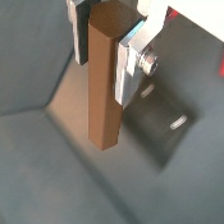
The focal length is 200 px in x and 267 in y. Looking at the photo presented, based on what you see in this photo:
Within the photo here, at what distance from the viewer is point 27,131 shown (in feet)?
1.61

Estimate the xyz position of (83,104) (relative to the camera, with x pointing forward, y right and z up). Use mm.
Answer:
(482, -69, 14)

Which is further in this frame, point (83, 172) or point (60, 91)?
point (60, 91)

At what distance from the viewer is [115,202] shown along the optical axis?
1.499 ft

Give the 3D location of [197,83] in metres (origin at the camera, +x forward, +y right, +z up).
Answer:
(0.389, 0.161, 0.040)

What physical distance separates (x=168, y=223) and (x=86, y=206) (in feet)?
0.57

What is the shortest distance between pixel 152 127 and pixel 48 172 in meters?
0.25

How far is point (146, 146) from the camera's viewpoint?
0.40 m

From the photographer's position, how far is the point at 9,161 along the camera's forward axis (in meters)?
0.45

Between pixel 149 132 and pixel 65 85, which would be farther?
pixel 65 85

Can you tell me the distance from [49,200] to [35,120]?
158mm

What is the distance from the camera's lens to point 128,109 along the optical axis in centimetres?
43.2

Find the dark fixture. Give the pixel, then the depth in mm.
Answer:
(164, 126), 409 mm

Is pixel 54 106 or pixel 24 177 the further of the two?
pixel 54 106

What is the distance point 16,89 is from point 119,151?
0.28 meters

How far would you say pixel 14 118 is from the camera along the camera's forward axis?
499 mm

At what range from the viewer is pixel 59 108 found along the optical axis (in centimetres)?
50.9

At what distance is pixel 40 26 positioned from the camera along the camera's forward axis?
438 millimetres
